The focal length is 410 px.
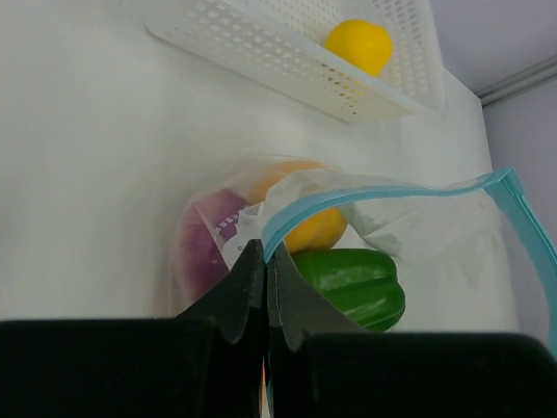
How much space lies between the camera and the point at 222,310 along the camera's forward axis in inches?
3.35

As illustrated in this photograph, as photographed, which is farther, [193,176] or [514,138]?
[514,138]

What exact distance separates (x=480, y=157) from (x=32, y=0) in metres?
0.716

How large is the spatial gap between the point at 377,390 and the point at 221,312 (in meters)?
0.057

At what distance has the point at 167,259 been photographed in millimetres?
300

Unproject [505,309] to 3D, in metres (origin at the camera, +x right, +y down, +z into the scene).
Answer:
(0.354, 0.156, 0.646)

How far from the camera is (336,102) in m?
0.431

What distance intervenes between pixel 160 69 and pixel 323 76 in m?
0.145

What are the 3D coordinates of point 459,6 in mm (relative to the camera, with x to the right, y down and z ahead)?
(290, -324, 647)

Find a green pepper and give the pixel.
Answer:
(350,283)

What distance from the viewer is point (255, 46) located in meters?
0.330

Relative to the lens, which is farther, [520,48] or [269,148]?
[520,48]

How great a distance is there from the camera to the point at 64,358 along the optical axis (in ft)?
0.106

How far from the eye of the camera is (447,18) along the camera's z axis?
26.36 inches

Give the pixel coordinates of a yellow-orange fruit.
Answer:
[315, 228]

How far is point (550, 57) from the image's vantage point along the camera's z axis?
0.750 metres

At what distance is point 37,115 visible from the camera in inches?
10.41

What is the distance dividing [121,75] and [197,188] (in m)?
0.108

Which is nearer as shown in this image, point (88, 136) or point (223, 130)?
point (88, 136)
